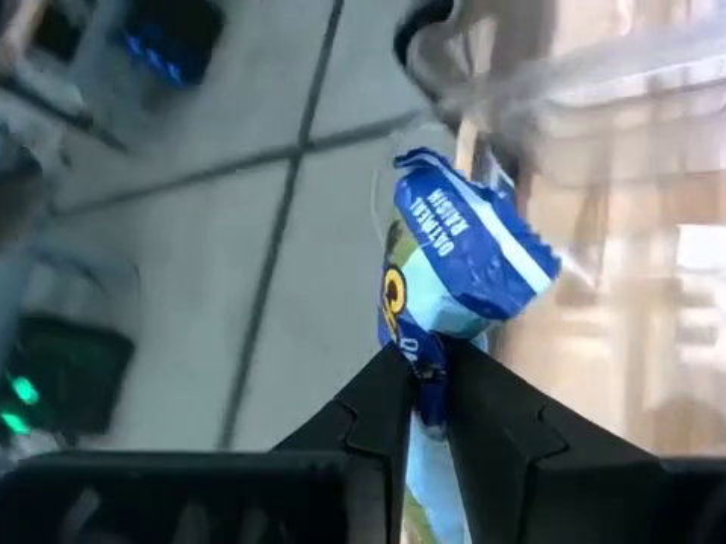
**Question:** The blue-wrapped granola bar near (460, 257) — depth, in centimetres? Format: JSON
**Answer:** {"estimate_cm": 8.6}

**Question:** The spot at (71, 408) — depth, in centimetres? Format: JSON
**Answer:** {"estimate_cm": 213.6}

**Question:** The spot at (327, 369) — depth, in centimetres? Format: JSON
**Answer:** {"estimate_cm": 147.6}

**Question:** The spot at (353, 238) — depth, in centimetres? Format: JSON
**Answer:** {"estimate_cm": 158.5}

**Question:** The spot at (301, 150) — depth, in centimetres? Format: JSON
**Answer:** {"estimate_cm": 193.8}

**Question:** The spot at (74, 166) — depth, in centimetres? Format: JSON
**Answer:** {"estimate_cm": 373.0}

